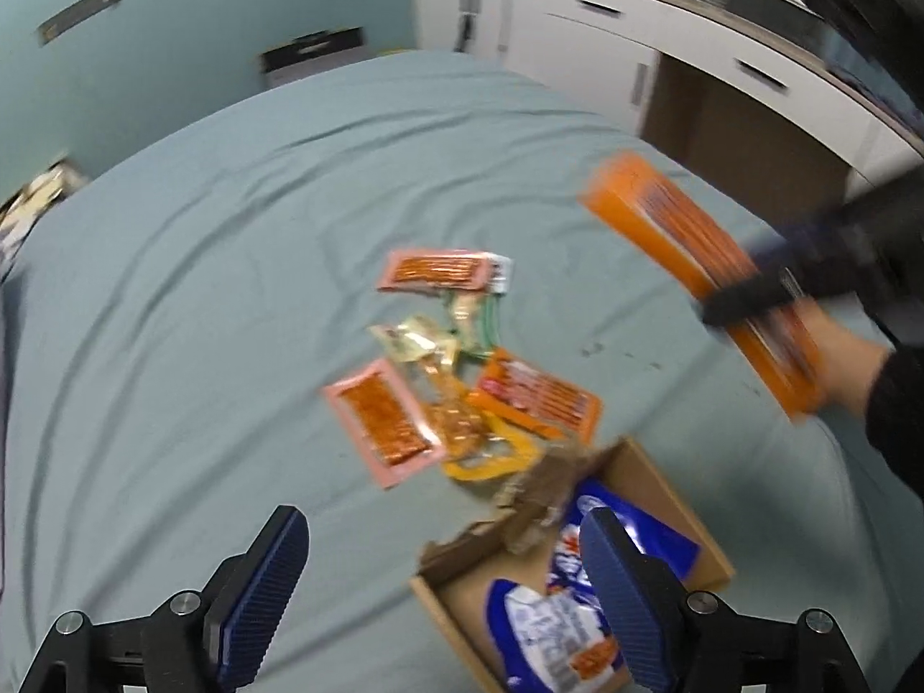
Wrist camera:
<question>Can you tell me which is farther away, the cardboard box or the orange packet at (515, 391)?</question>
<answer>The orange packet</answer>
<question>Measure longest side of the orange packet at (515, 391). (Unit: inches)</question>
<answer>Approx. 4.3 inches</answer>
